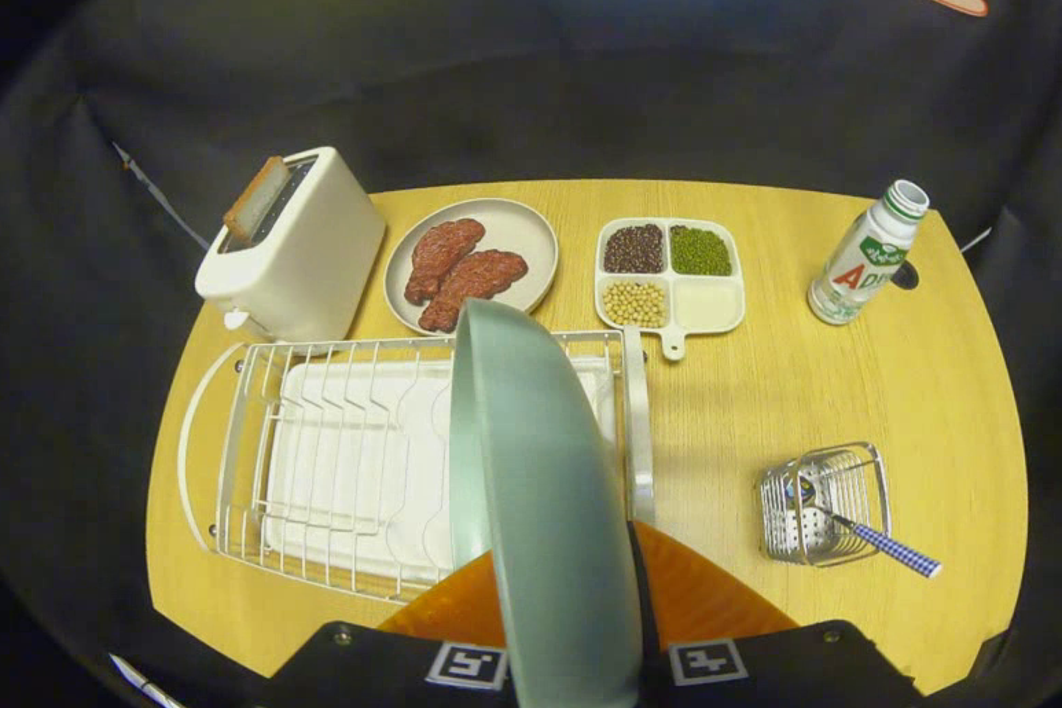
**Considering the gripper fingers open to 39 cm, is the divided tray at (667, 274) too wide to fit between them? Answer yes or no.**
No.

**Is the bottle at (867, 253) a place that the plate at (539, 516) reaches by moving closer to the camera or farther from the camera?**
Farther.

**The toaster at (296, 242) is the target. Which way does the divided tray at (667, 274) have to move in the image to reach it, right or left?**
Left.

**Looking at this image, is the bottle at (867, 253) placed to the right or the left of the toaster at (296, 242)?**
Right.

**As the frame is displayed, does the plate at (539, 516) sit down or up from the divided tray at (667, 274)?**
Down.

